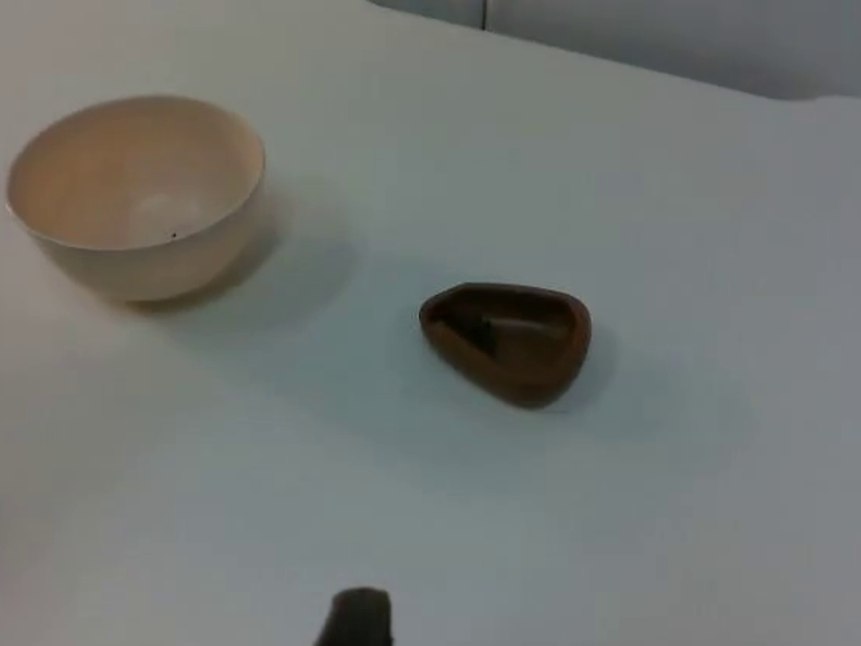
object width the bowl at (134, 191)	141 mm
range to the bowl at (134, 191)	612 mm
